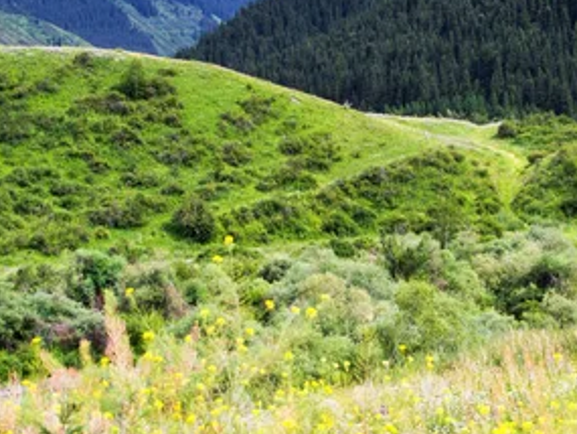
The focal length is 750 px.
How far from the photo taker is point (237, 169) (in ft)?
172

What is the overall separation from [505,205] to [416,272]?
22.1 metres

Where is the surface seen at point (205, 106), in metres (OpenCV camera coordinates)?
(-6.30, -8.54, 58.48)

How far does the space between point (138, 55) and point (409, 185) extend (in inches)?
1061

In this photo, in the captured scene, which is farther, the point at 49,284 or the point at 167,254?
the point at 167,254

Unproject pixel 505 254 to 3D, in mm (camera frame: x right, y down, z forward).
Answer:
(10693, 1863, 36082)

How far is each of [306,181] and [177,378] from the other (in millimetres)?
46687

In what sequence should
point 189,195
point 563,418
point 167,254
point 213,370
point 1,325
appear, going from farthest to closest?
point 189,195
point 167,254
point 1,325
point 563,418
point 213,370

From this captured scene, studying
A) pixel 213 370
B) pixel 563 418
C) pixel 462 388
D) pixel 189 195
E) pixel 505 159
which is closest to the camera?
pixel 213 370

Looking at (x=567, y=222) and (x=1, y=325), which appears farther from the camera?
(x=567, y=222)

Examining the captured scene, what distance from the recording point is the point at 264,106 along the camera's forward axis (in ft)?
196

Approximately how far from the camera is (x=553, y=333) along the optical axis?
41.7 ft

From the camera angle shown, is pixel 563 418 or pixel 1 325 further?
pixel 1 325

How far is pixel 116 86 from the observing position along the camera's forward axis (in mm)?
58642

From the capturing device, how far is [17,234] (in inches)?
1693

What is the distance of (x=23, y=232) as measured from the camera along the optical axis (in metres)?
43.3

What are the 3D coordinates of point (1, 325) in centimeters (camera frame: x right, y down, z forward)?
(-958, 361, 2673)

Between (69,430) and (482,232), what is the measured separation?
44390mm

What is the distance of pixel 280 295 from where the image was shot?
27142 millimetres

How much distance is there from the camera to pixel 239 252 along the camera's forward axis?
36.8 m

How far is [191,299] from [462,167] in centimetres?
3282

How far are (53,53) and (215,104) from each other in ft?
45.2

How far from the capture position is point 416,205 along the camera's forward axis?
50250 millimetres
